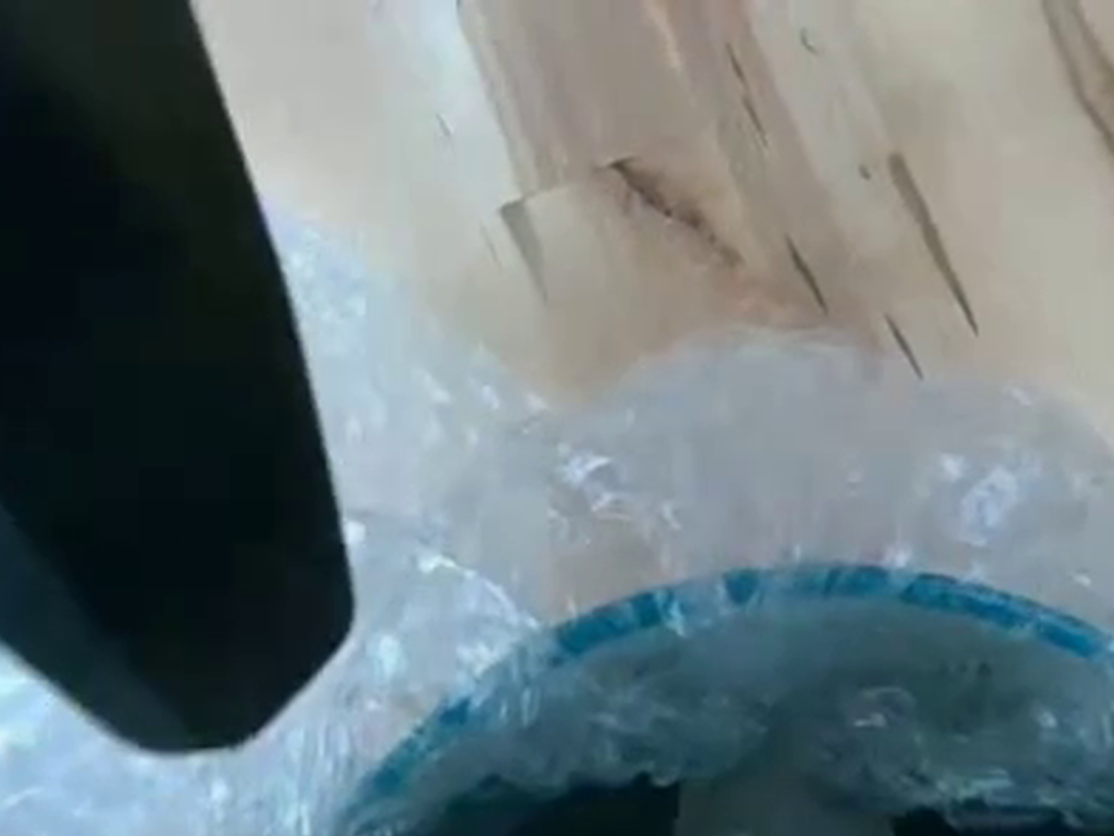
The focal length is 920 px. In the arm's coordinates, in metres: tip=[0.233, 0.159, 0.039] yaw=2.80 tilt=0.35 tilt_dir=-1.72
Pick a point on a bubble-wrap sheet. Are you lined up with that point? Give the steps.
Bubble-wrap sheet: at (769, 469)
Going straight down, the gripper lands at: (775, 670)
Error right in the image ≈ -0.001 m
Error up in the image ≈ 0.025 m
Image right, in the arm's axes = (cos(yaw), sin(yaw)) = (cos(2.80), sin(2.80)) = (-0.942, 0.335)
Image up, in the arm's axes = (-sin(yaw), cos(yaw)) = (-0.335, -0.942)
Move = error right × image right + error up × image up = -0.001 × (-0.942, 0.335) + 0.025 × (-0.335, -0.942) = (-0.007, -0.024) m
Goal = tip + move = (0.233, 0.159) + (-0.007, -0.024) = (0.226, 0.135) m
Length of the move = √((-0.007)² + (-0.024)²) = 0.025 m
Lined up (within 0.02 m)? 0.025 ≥ 0.02, so no
